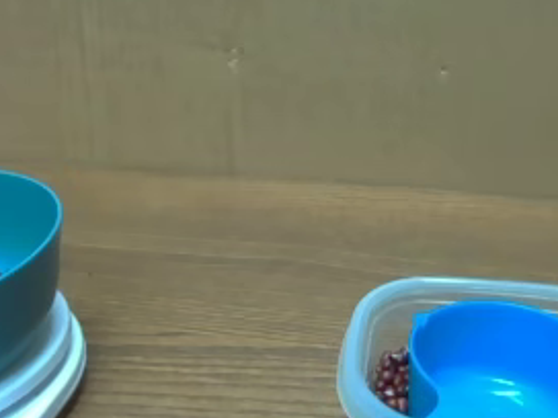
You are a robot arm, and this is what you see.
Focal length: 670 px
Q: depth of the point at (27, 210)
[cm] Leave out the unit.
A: 39.5
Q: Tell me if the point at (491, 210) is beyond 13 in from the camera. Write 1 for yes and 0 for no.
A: 1
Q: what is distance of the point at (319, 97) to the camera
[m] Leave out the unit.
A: 0.612
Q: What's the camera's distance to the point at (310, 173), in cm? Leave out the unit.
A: 64.5
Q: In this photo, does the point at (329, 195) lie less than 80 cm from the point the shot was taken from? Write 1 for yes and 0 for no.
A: 1
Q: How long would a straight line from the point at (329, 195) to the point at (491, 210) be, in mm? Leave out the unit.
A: 146
